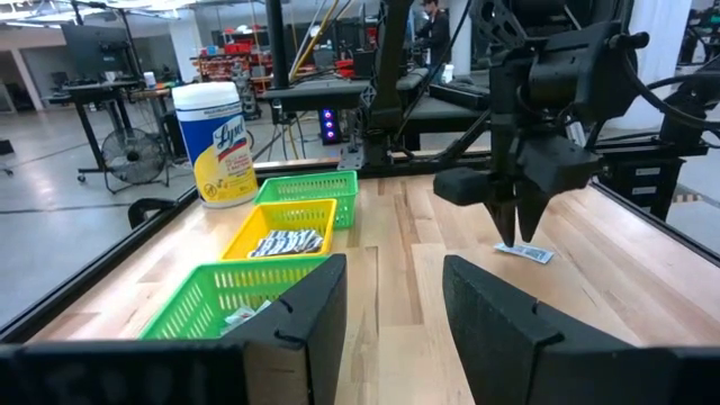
<question>Estimate the true distance between the fan at (133, 152) and the white packet at (533, 253).</question>
<answer>152.4 inches</answer>
<question>Is the fan at (133, 152)'s width under 30 inches?</question>
<answer>yep</answer>
<question>Which has the lower depth value, the white packet at (533, 253) or the yellow bin at (294, 215)?</question>
<answer>the white packet</answer>
